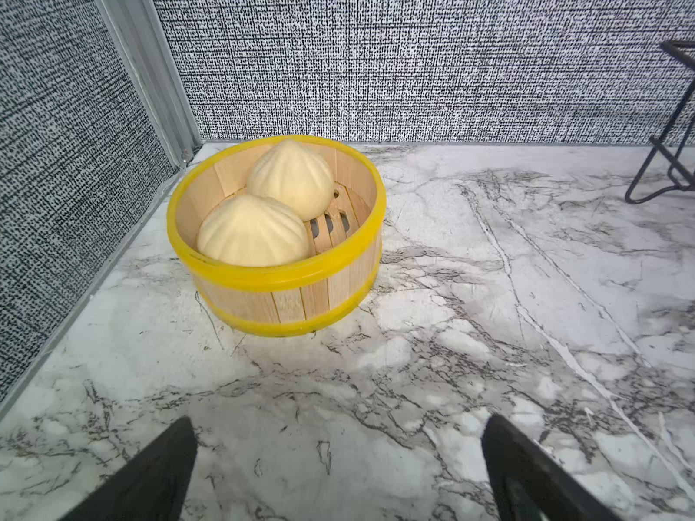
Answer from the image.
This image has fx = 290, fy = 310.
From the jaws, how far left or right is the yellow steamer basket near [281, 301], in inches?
That's 1.3 in to the left.

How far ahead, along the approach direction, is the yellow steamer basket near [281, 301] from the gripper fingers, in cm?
Looks like 9.7 cm.

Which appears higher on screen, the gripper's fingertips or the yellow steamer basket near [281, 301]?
In the photo, the yellow steamer basket near [281, 301] appears higher than the gripper's fingertips.

